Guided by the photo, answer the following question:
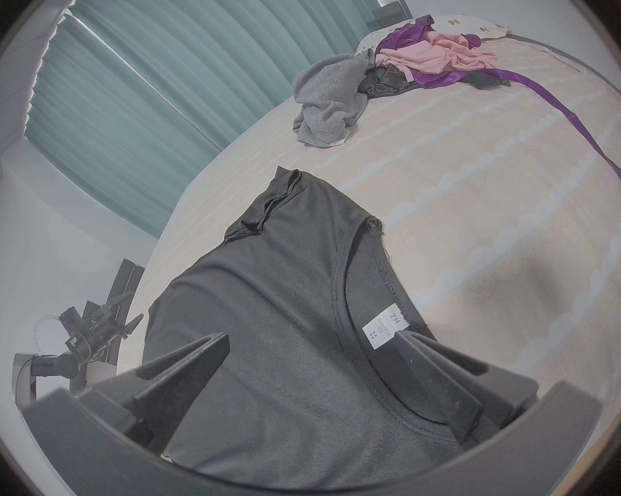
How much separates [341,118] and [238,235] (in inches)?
9.66

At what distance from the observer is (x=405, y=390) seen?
0.298 feet

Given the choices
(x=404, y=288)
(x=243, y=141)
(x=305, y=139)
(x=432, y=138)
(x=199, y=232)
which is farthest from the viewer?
(x=243, y=141)

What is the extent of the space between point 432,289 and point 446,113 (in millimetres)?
254

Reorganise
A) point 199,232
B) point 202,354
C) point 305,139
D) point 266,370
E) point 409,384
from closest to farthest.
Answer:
point 202,354 → point 409,384 → point 266,370 → point 305,139 → point 199,232

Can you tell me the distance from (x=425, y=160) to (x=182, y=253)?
1.882 feet

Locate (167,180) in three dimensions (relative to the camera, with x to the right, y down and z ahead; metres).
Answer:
(-1.433, -0.678, 1.457)

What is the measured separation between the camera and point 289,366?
0.461 ft

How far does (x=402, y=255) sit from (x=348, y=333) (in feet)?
0.25

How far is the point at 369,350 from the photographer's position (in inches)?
4.64

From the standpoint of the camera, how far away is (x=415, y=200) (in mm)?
155

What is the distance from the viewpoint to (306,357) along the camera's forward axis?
0.452 feet

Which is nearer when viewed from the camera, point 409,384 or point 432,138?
point 409,384

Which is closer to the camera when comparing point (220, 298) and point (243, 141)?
point (220, 298)

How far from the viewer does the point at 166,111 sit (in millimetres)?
970

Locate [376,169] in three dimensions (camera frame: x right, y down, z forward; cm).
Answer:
(8.1, -9.5, 20.1)

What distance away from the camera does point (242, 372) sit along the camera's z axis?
6.27 inches

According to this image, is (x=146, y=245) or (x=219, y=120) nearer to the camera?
(x=219, y=120)

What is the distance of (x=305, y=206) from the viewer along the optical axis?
8.96 inches

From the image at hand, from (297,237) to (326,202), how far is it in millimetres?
53

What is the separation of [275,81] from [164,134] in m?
1.03

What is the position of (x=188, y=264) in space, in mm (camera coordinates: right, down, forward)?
(-291, 40, 379)

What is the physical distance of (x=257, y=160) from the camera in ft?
1.52
